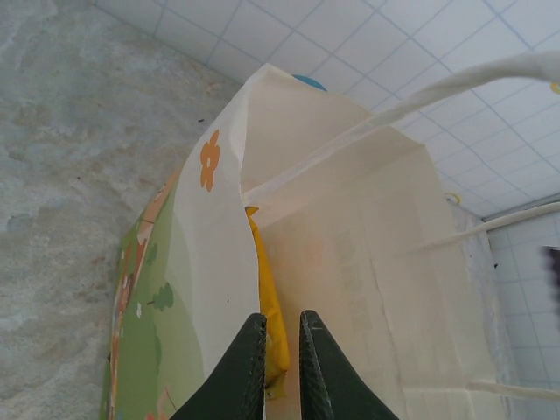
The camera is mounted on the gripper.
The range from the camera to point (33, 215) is 30.7 centimeters.
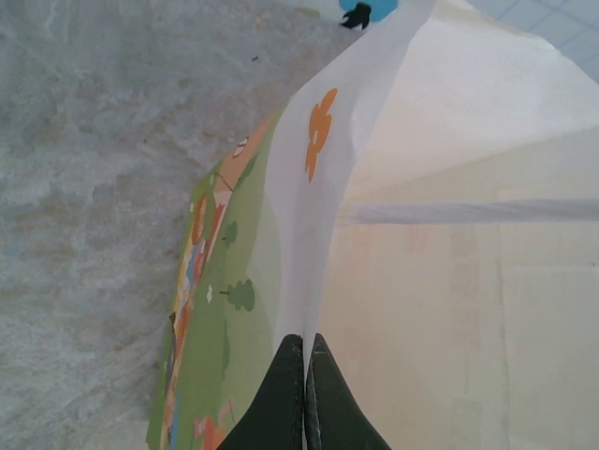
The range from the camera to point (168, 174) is 36.5 centimeters.
